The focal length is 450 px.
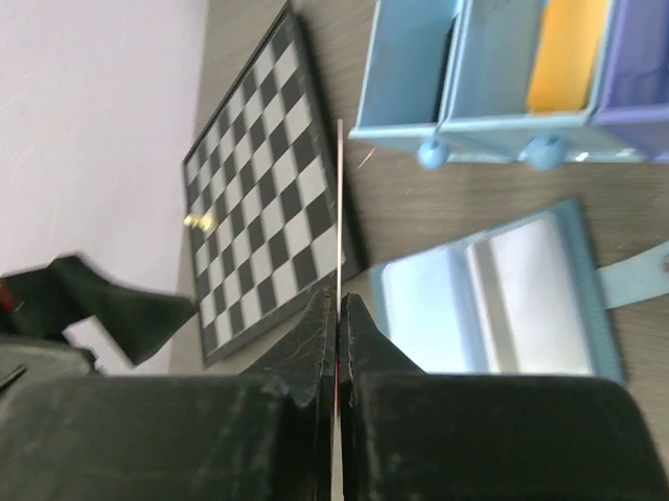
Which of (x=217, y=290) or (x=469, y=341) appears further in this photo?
(x=217, y=290)

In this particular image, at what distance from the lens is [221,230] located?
0.558 meters

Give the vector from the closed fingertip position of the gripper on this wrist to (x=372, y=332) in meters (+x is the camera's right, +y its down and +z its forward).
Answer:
(0.007, 0.002, -0.045)

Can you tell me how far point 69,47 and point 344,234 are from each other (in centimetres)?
57.4

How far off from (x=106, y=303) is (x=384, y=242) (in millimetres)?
208

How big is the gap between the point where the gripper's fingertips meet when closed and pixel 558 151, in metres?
0.144

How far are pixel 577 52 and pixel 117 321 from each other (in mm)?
336

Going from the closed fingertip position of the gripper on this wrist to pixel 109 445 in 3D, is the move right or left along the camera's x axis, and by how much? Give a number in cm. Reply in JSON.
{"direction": "left", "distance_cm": 1.7}

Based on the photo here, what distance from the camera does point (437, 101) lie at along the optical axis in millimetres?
323

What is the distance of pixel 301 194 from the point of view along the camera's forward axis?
426mm

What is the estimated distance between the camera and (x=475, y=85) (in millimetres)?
236

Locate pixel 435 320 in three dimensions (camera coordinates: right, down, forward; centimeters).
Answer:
(6.7, 4.7, 29.9)

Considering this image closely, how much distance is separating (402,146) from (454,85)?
7.2 cm

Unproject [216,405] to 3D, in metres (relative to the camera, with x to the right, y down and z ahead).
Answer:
(-0.008, 0.011, 0.033)

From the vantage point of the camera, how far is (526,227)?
0.855ft

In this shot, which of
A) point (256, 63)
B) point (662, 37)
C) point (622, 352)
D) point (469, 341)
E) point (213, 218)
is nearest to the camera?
point (662, 37)

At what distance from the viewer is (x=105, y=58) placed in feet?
2.293

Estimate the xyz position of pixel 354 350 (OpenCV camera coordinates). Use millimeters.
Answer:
(4, 20, 93)

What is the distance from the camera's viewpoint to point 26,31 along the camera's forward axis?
0.640 meters

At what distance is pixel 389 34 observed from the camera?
289mm

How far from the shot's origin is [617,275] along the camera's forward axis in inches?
8.83

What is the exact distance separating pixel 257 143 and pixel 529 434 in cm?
49.8

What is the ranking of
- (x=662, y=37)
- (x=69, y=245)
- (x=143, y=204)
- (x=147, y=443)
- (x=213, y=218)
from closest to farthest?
(x=147, y=443), (x=662, y=37), (x=213, y=218), (x=69, y=245), (x=143, y=204)

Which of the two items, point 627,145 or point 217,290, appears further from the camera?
point 217,290

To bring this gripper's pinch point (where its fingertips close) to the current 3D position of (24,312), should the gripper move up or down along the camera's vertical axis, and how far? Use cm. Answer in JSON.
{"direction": "down", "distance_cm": 2.3}

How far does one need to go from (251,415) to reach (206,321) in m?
0.565

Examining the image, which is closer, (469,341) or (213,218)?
(469,341)
